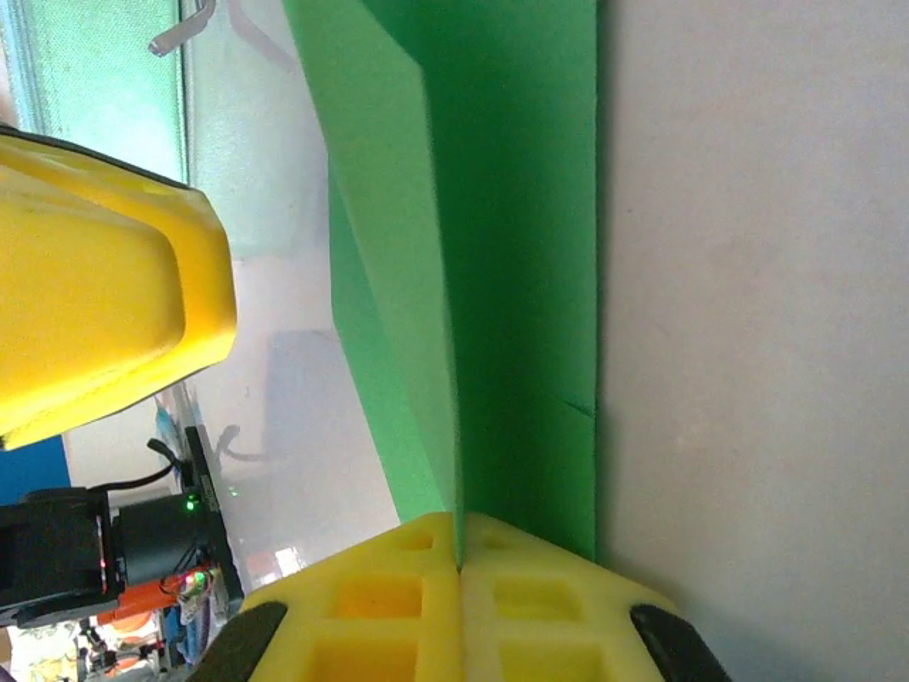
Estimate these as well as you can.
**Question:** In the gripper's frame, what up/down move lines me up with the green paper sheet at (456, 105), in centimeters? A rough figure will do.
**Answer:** 7 cm up

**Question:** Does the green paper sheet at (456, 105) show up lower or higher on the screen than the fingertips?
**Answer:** higher

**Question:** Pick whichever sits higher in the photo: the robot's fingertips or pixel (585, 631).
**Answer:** the robot's fingertips

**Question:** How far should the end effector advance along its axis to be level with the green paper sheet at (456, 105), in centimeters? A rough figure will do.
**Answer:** 3 cm

